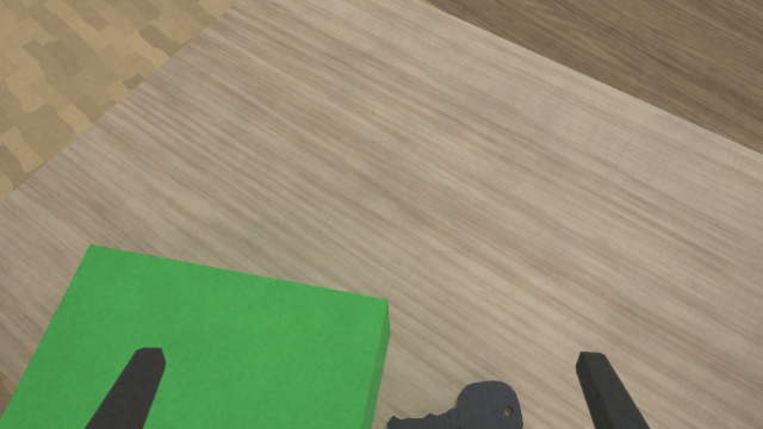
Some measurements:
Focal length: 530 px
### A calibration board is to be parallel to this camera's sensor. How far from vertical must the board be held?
61 degrees

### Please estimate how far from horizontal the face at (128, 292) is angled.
0 degrees

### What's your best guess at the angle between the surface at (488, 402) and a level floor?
0 degrees

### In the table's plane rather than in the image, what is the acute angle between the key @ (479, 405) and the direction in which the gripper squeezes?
7 degrees

